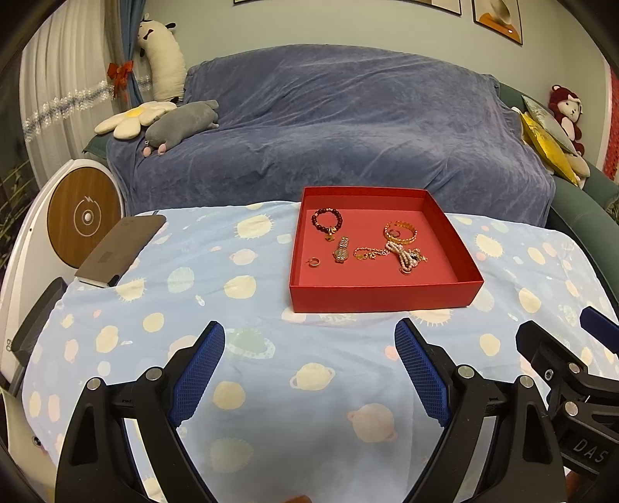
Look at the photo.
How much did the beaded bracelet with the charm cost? Can't tell from the photo
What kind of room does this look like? A living room
depth from camera for the red tray located at (383,298)
I need it in millimetres. Number only. 260
What's nearer the camera in this picture, pixel (229,280) or the planet-print tablecloth located at (271,372)? planet-print tablecloth located at (271,372)
distance the red tray located at (383,298) and pixel (229,280)
I need it in millimetres. Number only. 209
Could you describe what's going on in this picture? A pair of black gripper arms with blue ribbed pads reaches over a table covered in a light blue cloth with a planet pattern. On the table are a shallow red box holding a few pieces of jewelry and, to the left, a flat brownish object. Behind it is a sofa draped in a blue-grey cover, with plush toys and cushions at its ends.
